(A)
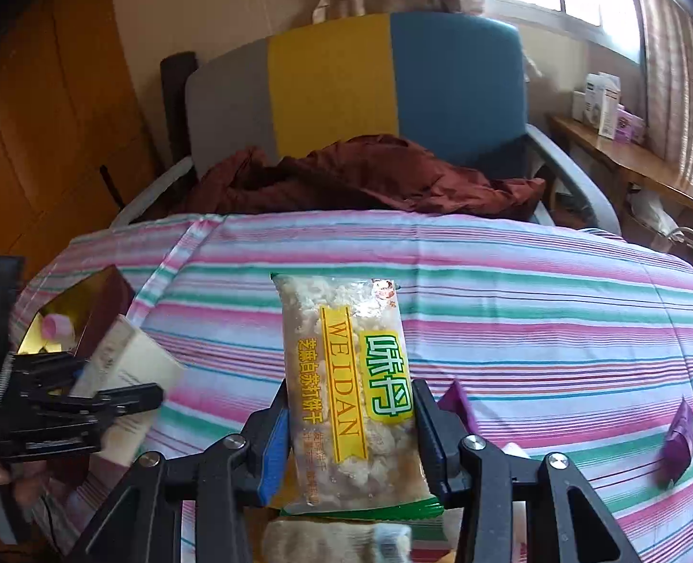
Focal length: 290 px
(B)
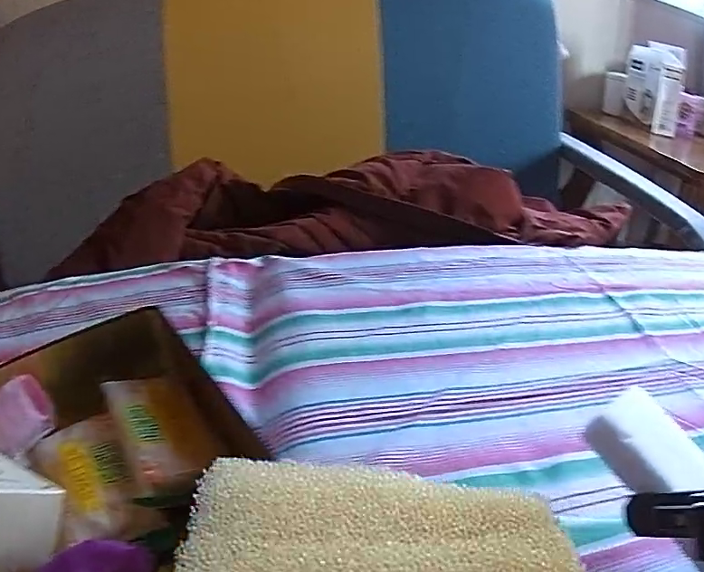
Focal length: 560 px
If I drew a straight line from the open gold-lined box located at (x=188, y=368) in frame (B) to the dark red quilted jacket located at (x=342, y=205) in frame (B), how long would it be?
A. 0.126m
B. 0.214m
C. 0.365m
C.
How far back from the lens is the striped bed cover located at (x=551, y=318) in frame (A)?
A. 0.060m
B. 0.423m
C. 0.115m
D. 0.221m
D.
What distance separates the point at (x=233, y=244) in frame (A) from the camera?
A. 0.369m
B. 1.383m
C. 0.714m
A.
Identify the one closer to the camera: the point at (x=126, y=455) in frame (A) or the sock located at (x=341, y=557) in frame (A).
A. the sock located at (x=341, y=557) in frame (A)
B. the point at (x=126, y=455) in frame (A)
A.
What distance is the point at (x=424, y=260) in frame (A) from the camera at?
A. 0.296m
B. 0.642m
A.
